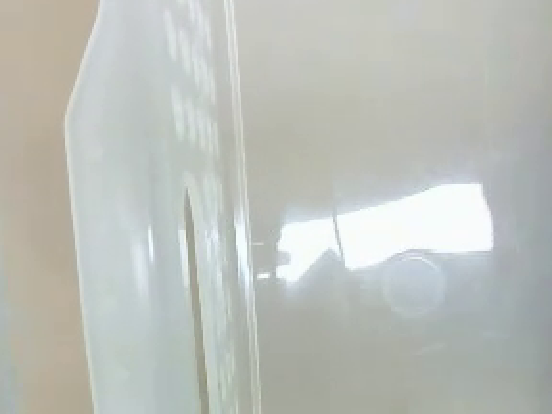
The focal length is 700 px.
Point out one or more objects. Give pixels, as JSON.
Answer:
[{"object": "basket wall", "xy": [152, 230]}]

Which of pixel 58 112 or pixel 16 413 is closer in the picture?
pixel 58 112

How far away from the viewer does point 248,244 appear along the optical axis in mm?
218

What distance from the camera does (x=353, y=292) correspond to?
216 millimetres

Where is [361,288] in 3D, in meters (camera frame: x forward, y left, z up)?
(0.216, -0.027, -0.025)

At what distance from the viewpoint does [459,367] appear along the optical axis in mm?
213

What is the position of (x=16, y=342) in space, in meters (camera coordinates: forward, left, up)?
(0.254, 0.101, -0.051)

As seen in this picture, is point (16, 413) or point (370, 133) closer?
point (370, 133)

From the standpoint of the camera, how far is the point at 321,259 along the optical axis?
0.22m

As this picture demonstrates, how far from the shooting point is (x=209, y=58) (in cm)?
20.9

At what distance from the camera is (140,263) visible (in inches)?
4.03

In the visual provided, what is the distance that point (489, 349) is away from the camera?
0.693ft

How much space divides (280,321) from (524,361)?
0.263 ft

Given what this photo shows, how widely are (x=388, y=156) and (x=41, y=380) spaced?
15.5 cm

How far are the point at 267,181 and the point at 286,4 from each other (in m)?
0.06

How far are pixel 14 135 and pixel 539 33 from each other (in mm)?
188

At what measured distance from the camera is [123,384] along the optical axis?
9.4 cm

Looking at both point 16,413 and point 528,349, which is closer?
point 528,349
